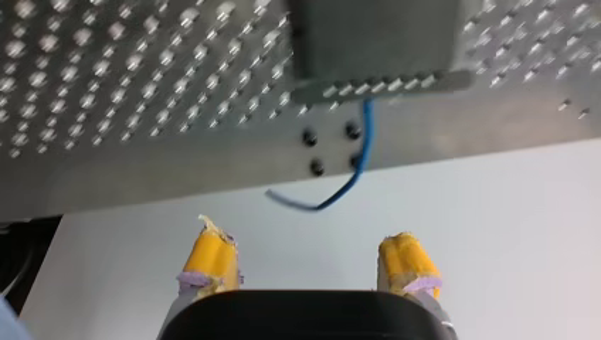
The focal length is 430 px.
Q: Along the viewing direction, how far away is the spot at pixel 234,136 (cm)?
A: 29.0 centimetres
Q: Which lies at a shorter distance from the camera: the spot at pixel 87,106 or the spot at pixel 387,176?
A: the spot at pixel 87,106
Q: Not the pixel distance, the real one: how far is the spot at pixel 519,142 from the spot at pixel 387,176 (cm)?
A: 21.6 centimetres
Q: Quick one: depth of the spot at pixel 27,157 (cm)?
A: 29.7 centimetres
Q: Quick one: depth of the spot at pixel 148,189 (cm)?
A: 32.5 centimetres
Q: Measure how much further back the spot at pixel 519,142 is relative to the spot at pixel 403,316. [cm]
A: 22.6 centimetres
